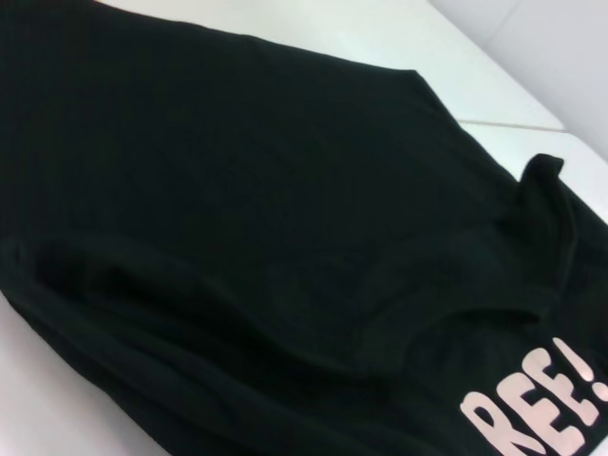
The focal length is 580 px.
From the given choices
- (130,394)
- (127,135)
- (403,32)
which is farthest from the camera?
(403,32)

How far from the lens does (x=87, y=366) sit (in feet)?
0.735

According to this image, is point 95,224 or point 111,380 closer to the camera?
point 111,380

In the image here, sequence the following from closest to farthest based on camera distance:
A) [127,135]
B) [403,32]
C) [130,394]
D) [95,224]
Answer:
1. [130,394]
2. [95,224]
3. [127,135]
4. [403,32]

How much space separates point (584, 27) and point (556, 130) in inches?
6.98

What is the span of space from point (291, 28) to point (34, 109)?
0.367 m

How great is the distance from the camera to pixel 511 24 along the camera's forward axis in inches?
37.97

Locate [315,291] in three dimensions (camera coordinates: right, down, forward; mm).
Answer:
(10, 32, 314)

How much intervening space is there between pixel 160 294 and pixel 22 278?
5.5 centimetres

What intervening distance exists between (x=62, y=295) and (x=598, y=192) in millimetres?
699

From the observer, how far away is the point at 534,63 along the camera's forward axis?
0.946 m

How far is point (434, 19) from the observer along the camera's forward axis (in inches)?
38.62

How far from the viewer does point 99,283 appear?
0.249 meters

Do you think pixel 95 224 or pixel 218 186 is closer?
pixel 95 224

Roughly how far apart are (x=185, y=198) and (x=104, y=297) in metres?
0.089

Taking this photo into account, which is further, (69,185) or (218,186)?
(218,186)

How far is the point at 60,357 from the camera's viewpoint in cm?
22.9

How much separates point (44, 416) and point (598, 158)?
859mm

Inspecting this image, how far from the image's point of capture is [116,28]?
1.349ft

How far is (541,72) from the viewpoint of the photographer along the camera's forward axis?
0.941m

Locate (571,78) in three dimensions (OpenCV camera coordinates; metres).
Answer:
(0.426, -0.239, 0.910)

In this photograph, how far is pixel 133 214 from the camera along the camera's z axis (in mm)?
295

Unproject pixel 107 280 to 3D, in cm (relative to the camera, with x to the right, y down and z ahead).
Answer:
(-8.2, 2.1, 25.1)
